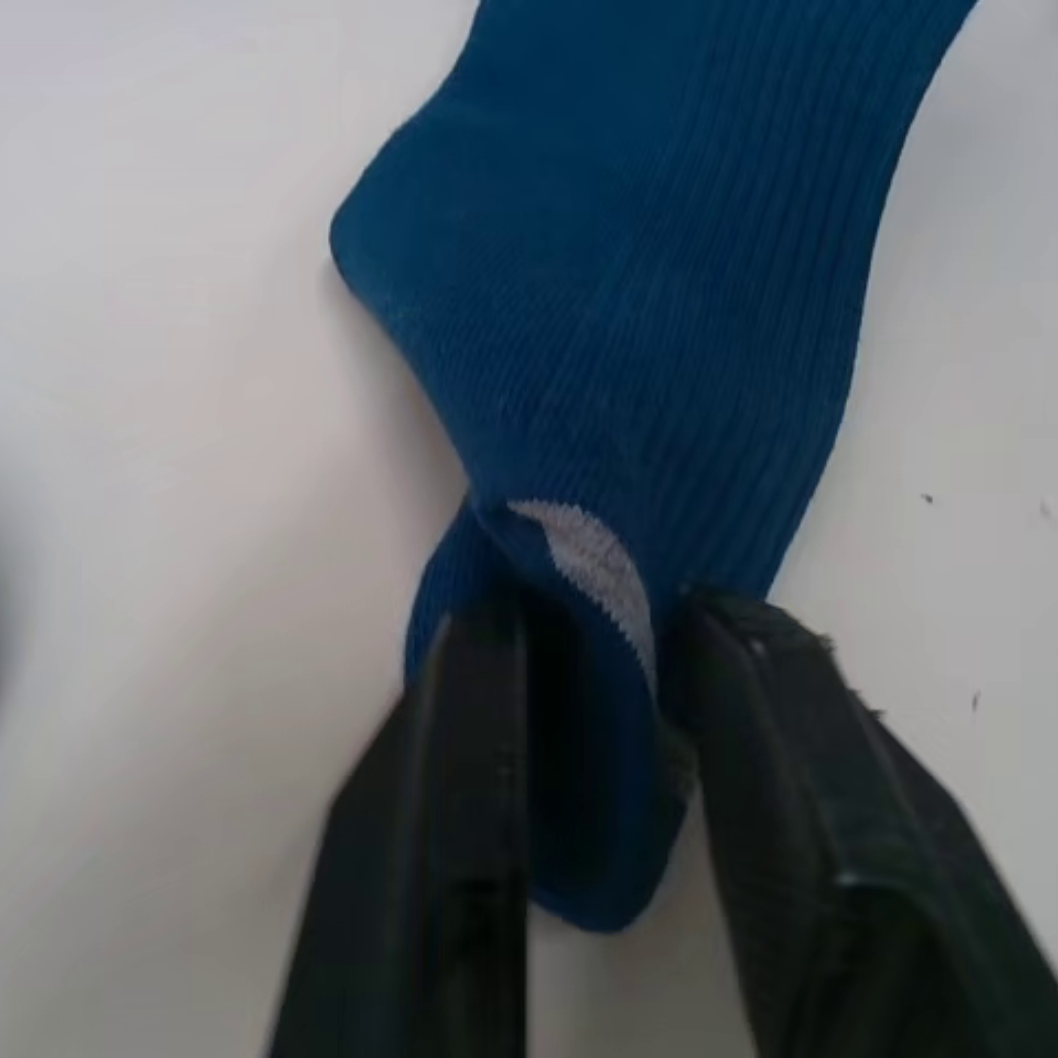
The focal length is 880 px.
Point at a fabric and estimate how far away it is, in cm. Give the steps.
Location: (607, 243)
Edges: (397, 343), (817, 476)
Apparent size = sqrt((817 - 397)**2 + (476 - 343)**2) = 441 px
Physical size ~ 5.5 cm
Distance = focal length * physical size / apparent size = 880 * 5.5 / 441 = 11.0 cm
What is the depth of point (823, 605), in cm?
10.3
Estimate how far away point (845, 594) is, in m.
0.10
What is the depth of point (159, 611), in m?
0.10
